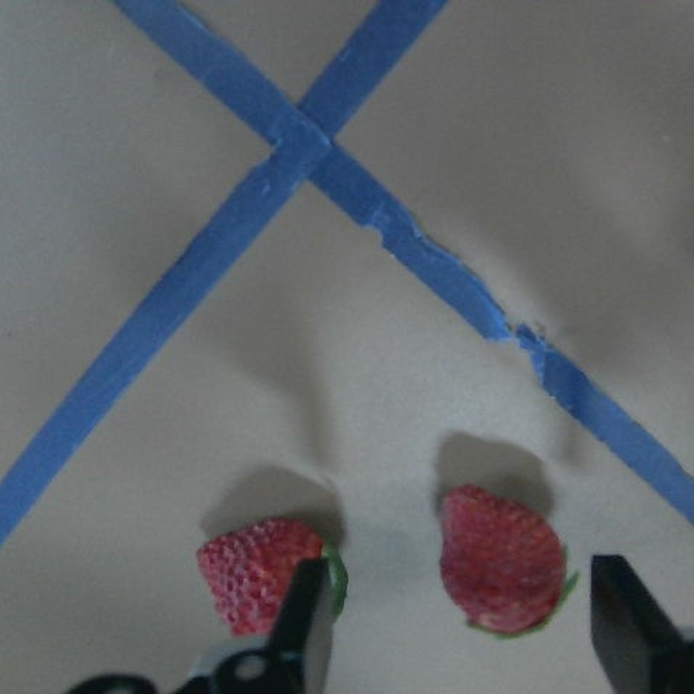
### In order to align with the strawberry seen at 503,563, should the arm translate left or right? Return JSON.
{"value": "right"}

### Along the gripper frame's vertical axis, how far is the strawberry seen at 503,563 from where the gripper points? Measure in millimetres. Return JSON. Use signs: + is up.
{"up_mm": 8}

